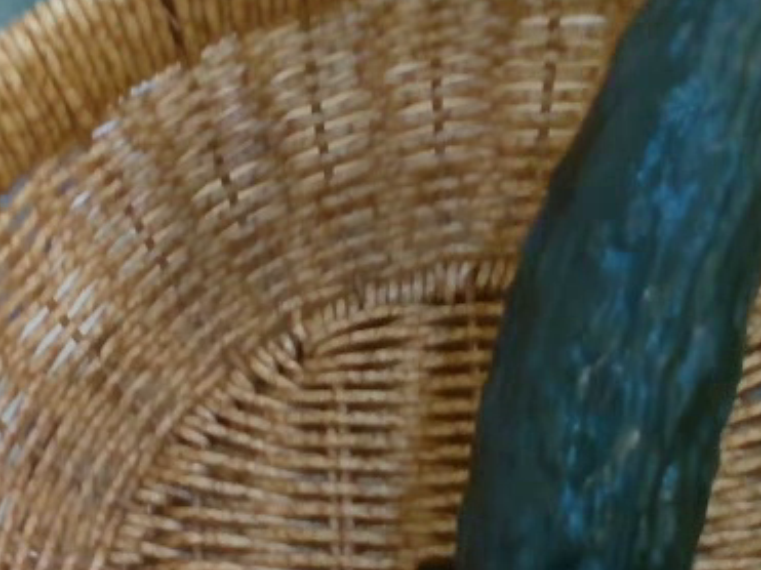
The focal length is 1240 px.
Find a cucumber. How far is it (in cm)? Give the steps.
Pixel: (628, 396)
Edges: (500, 328), (739, 376)
Size in the image = sqrt((739 - 500)^2 + (376 - 328)^2) = 244 px
Actual size ≈ 3.0 cm
Depth = focal length * actual size / size in the image = 1240 * 3.0 / 244 = 15.2 cm
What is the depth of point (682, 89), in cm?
14.9
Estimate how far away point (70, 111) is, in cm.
21.9
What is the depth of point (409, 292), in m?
0.256
